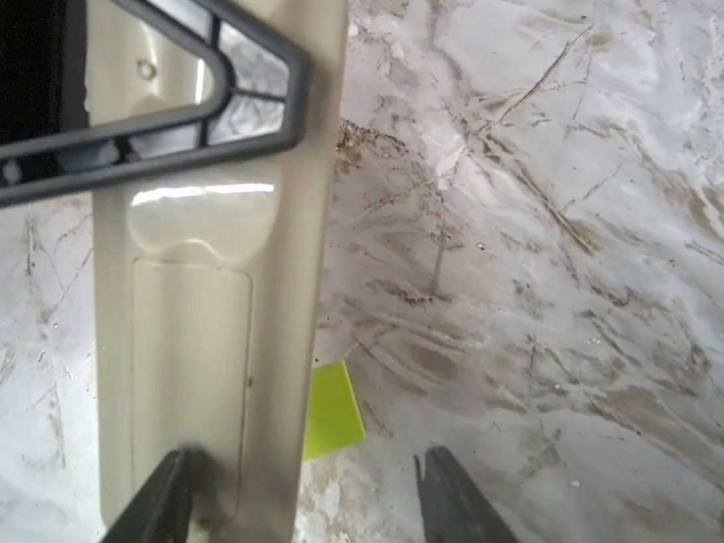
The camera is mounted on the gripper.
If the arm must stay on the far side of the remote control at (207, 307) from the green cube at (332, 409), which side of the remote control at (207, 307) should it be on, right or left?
left

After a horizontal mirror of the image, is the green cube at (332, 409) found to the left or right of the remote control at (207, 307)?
left

